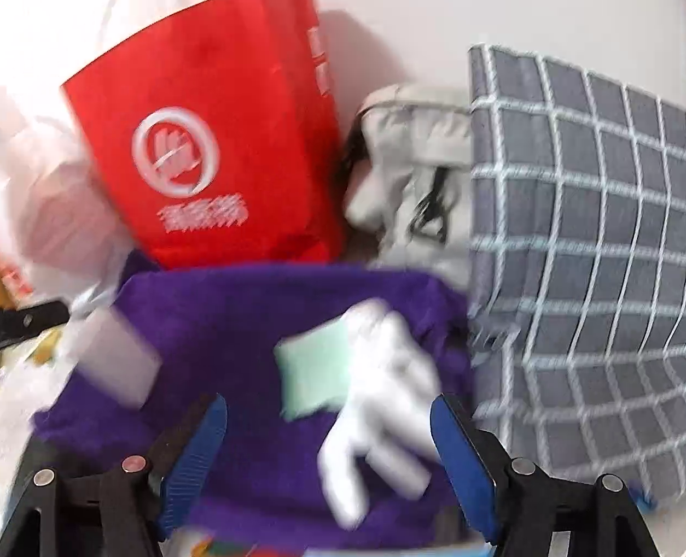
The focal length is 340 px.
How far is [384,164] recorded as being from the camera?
0.26 metres

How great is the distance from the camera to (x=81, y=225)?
11.67 inches

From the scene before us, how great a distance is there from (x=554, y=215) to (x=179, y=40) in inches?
11.04

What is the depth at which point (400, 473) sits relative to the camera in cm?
15.1

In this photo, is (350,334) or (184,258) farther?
(184,258)

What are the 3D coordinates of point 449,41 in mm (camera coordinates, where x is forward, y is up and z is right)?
(260, 235, 106)

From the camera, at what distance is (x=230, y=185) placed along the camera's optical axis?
0.27m

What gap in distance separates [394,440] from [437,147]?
0.20 meters

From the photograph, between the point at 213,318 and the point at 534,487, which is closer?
the point at 534,487

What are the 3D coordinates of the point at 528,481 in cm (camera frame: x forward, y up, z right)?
(6.0, -4.7, 4.5)

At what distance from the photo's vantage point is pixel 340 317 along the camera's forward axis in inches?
10.89

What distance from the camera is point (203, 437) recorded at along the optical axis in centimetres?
8.3

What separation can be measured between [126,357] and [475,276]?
10.55 inches

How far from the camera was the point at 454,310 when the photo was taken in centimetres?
24.0

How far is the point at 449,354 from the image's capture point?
8.27 inches

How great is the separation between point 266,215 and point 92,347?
180 millimetres

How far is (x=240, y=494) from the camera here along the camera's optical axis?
18.0 centimetres

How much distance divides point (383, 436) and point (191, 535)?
0.511 feet

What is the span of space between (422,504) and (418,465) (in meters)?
0.02

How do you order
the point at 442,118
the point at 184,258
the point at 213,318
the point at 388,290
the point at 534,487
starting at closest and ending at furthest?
the point at 534,487
the point at 442,118
the point at 388,290
the point at 213,318
the point at 184,258

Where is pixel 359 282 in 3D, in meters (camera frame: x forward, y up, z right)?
(0.282, -0.004, 0.014)

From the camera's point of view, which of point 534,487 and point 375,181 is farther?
point 375,181

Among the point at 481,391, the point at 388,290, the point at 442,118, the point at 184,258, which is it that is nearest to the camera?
the point at 481,391
